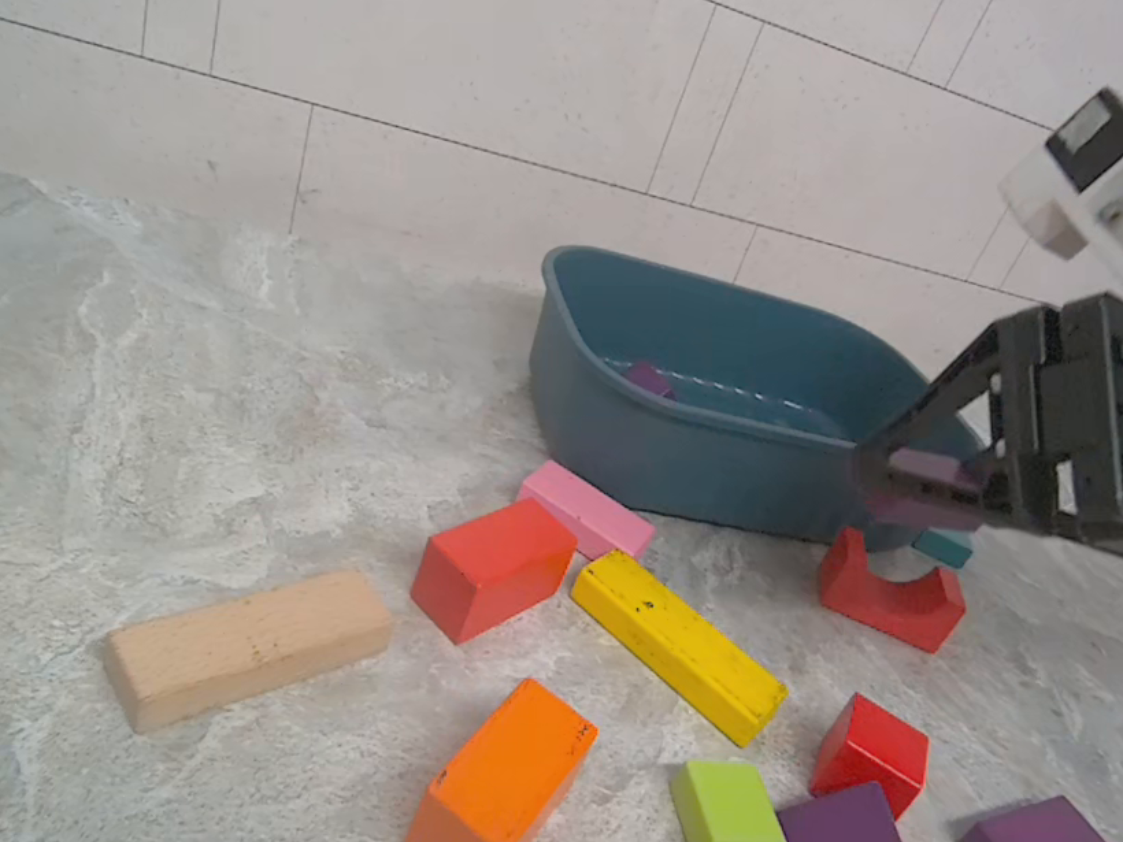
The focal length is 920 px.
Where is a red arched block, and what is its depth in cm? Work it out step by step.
Location: (888, 589)
Edges: (822, 561), (961, 621)
Size in pixels = √((961 - 822)² + (621 - 561)²) = 151 px
True size ≈ 7.4 cm
Depth = focal length × true size / size in pixels = 920 × 7.4 / 151 = 45.1 cm
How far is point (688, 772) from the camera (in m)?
0.327
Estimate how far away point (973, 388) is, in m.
0.353
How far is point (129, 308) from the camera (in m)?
0.467
